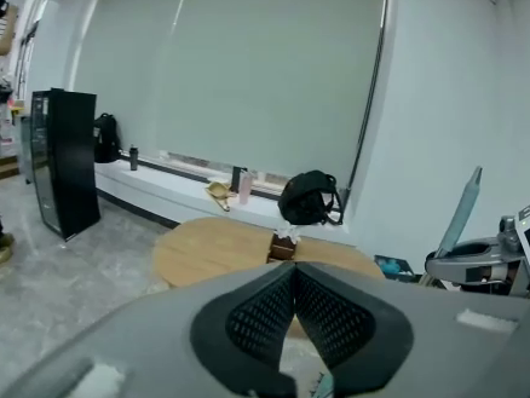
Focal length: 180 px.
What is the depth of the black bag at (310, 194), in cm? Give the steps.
Physical size ≈ 34.9 cm
Edges: (310, 172), (310, 224)
Size in pixels = 224 − 172 = 52 px
Distance from the camera = focal length × physical size ÷ size in pixels = 180 × 34.9 ÷ 52 = 120.8 cm
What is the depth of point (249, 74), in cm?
124.3
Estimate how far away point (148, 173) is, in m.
1.453
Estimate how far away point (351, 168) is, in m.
1.345
